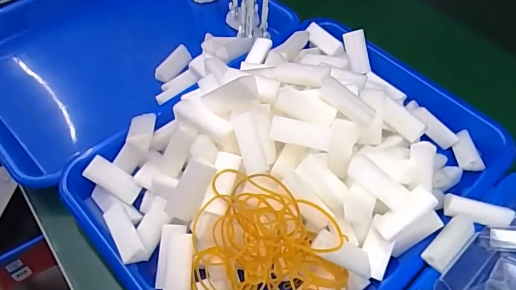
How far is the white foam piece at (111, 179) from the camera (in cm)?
33.5
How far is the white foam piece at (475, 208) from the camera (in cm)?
31.5
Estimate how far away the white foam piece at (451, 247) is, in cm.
30.5
